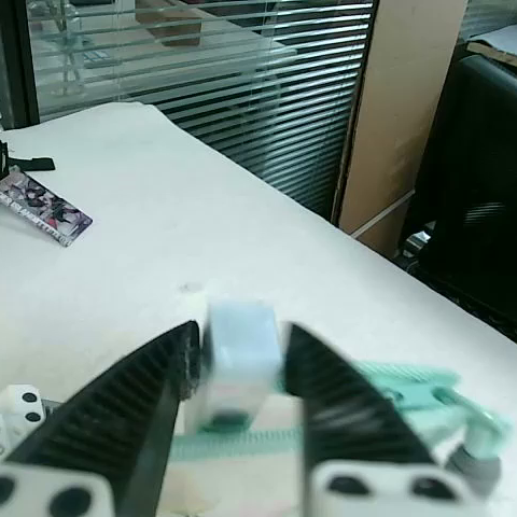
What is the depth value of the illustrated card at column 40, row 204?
roughly 492 mm
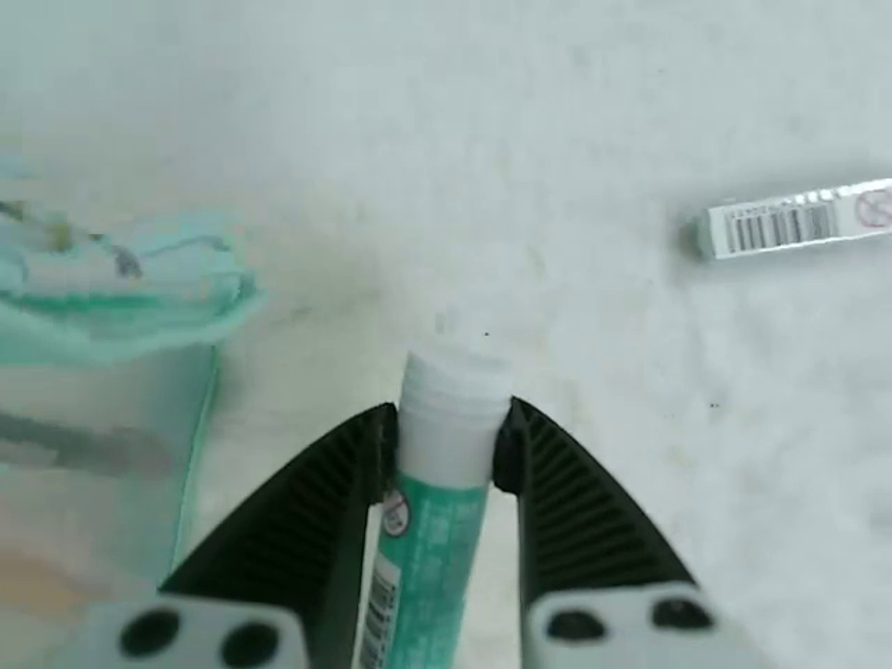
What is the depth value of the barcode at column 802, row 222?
roughly 193 mm
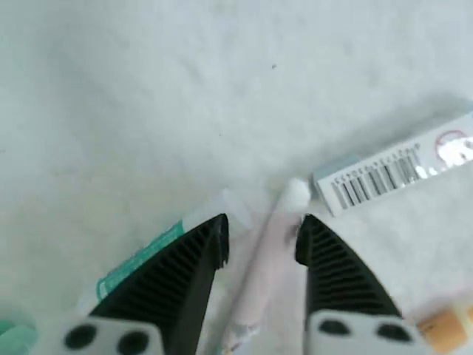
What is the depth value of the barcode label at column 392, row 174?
roughly 127 mm
